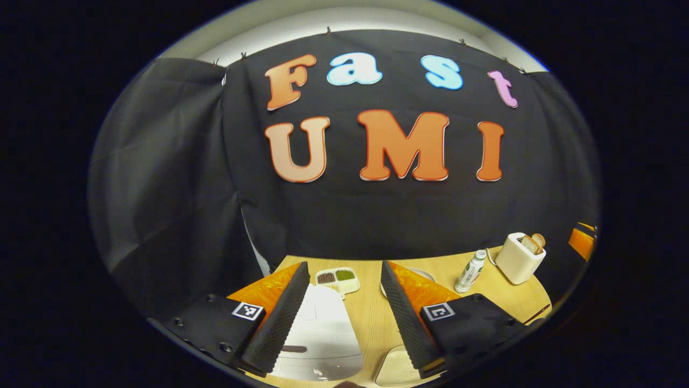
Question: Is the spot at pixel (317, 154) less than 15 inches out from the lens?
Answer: No.

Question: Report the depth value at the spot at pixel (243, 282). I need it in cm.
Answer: 78.7 centimeters.

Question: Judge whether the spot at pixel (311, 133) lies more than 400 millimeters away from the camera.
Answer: Yes.

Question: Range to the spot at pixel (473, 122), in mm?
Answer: 473 millimeters.

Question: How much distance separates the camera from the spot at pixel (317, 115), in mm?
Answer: 626 millimeters.

